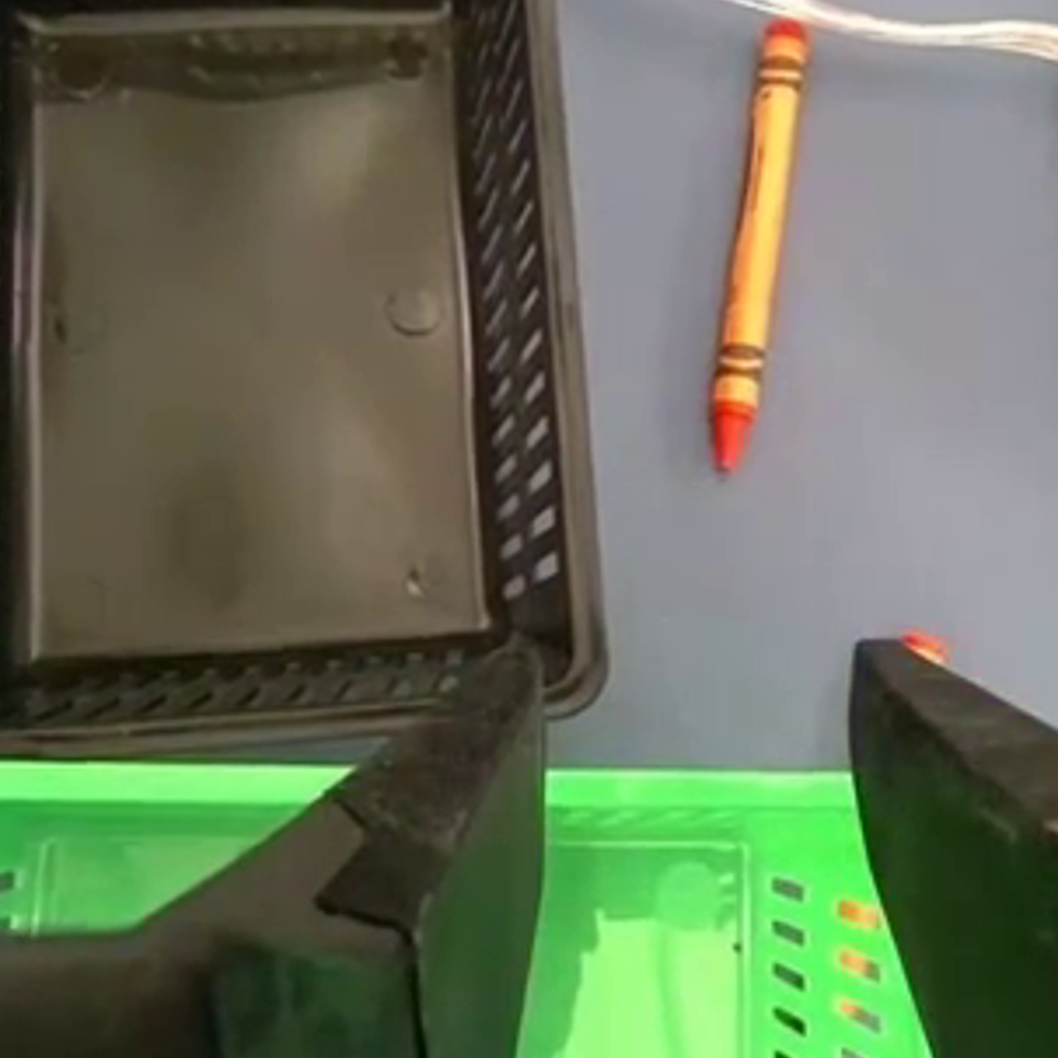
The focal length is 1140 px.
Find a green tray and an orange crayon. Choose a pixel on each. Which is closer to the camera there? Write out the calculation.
Green tray: at (717, 1035), depth: about 19.6 cm
Orange crayon: at (748, 312), depth: about 21.7 cm
Depths: 19.6 < 21.7
Answer: green tray
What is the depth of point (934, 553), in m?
0.220
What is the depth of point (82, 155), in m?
0.216
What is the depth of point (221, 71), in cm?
22.1
